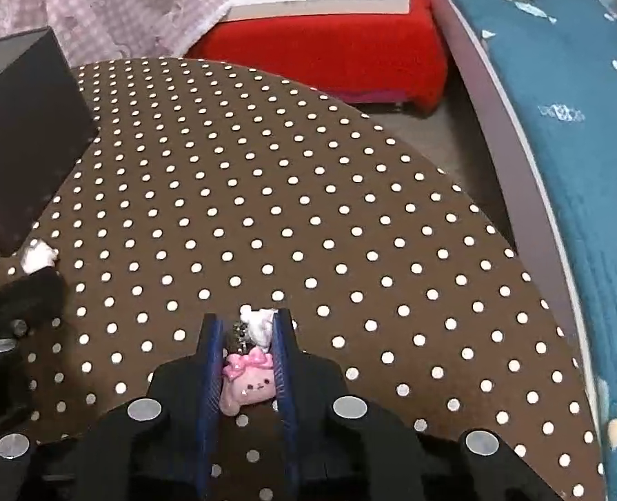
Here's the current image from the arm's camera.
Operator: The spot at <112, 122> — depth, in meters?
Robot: The camera is 0.217 meters from the spot at <112, 122>.
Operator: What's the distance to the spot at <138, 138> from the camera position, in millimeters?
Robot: The camera is 205 millimeters from the spot at <138, 138>.
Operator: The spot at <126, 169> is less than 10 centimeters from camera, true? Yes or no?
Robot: No.
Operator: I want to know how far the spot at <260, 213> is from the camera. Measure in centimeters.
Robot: I'd estimate 16.8 centimeters.
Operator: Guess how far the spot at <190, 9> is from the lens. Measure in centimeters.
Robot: 99.1 centimeters, roughly.
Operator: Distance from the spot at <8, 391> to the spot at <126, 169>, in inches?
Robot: Straight line: 5.4 inches.
